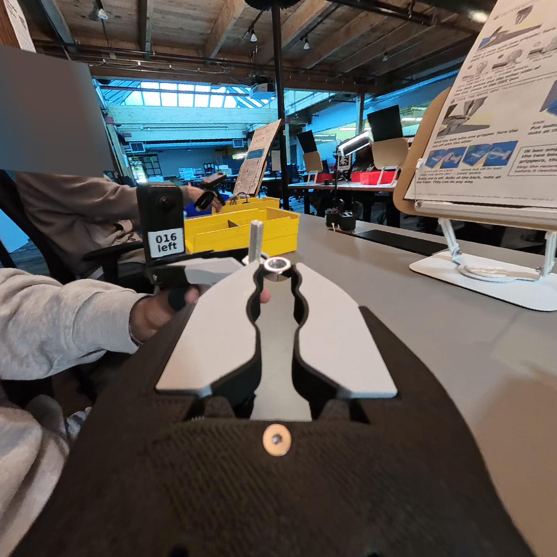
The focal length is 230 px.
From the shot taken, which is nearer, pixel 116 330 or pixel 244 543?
pixel 244 543

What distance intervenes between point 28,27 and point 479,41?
252.39 inches

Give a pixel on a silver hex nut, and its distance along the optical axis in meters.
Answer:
(277, 265), 0.141 meters

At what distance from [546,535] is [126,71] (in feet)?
22.66

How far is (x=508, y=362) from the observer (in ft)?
0.88

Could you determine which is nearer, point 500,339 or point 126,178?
point 500,339

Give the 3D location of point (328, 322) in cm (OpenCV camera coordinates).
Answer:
(1.9, 1.6, 8.8)

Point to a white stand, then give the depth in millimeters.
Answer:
[482, 271], 446 millimeters

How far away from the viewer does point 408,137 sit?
2.65 m

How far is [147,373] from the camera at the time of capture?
0.07 m

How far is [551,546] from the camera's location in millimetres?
143

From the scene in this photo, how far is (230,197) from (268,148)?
1.224 ft

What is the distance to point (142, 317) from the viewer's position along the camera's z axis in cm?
27.0

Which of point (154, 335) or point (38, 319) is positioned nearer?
point (154, 335)

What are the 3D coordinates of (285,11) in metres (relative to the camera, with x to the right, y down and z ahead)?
(0.124, -4.635, 4.061)

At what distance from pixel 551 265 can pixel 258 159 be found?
1.31 m

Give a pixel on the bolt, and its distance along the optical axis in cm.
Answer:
(255, 241), 16.6 cm

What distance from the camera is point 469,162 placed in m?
0.38

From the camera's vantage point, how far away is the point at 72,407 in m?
1.07

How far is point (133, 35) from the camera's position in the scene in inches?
167.92
